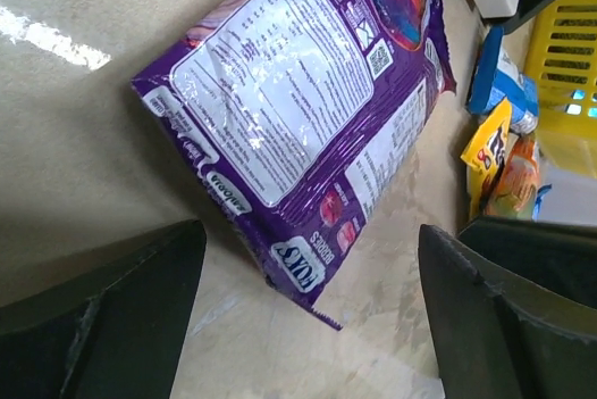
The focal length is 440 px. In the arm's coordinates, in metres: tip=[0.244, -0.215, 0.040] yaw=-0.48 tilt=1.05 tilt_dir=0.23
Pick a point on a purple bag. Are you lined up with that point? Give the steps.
Purple bag: at (296, 97)
Spot straight below the gripper: (277, 227)
Offset right in the image ~ 0.007 m
Offset up in the image ~ 0.044 m
Image right, in the arm's axes = (cos(yaw), sin(yaw)) = (cos(-0.48), sin(-0.48)) = (0.887, -0.462)
Image up, in the arm's axes = (-sin(yaw), cos(yaw)) = (0.462, 0.887)
Move = offset right * image right + offset up * image up = 0.007 * (0.887, -0.462) + 0.044 * (0.462, 0.887) = (0.027, 0.036) m
Target = tip + move = (0.244, -0.215) + (0.027, 0.036) = (0.271, -0.179) m
Distance to move = sqrt(0.027**2 + 0.036**2) = 0.045 m
Lined up (within 0.02 m)? 0.045 >= 0.02, so no
